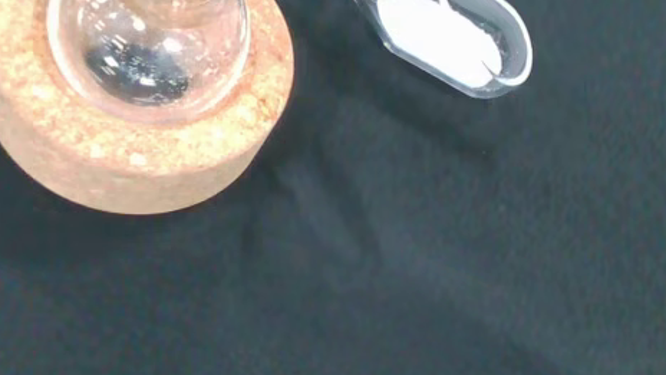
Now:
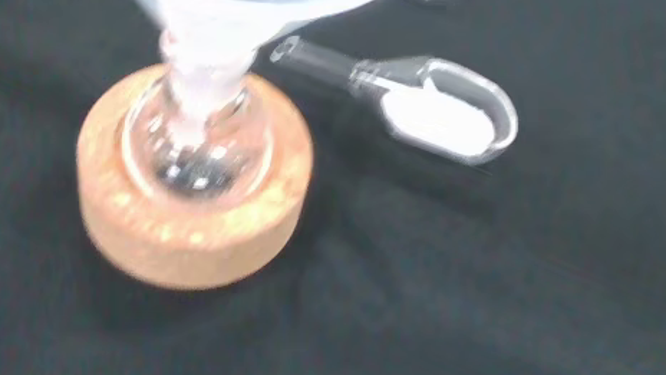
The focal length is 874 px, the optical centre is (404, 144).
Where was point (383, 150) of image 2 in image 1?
[371, 63]
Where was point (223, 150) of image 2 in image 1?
[182, 45]
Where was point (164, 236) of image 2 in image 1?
[95, 150]
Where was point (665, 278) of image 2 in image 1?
out of view
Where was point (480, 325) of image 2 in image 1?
[464, 296]
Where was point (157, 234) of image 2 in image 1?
[85, 147]
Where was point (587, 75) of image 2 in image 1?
[609, 7]
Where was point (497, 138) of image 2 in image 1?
[507, 71]
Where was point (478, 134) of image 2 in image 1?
[486, 63]
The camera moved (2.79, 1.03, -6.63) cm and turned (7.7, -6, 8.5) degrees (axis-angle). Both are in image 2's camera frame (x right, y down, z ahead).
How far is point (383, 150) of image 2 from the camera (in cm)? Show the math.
Same point in image 1: (371, 63)
Lens distortion: small
Corrected for the turn = (371, 63) rotated by (-7.7, 6, -8.5) degrees = (459, 179)
Disparity in x = 459 - 383 = 76 px
Pixels from centre = 459 - 404 = 55 px
Depth = (focal length * move right - pixels from centre * move ahead) / disparity = (874 * 2.79 - 55 * (-6.63)) / 76 = (2438.46 - (-364.65)) / 76 = 2803.11 / 76 = 36.9 cm
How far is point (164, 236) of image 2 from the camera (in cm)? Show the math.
Same point in image 1: (95, 150)
Lens distortion: small
Corrected for the turn = (95, 150) rotated by (-7.7, 6, -8.5) degrees = (204, 304)
Disparity in y = 304 - 236 = 68 px
Pixels from centre = 304 - 144 = 160 px
Depth = (focal length * move down - pixels from centre * move ahead) / disparity = (874 * 1.03 - 160 * (-6.63)) / 68 = (900.22 - (-1060.8)) / 68 = 1961.02 / 68 = 28.8 cm
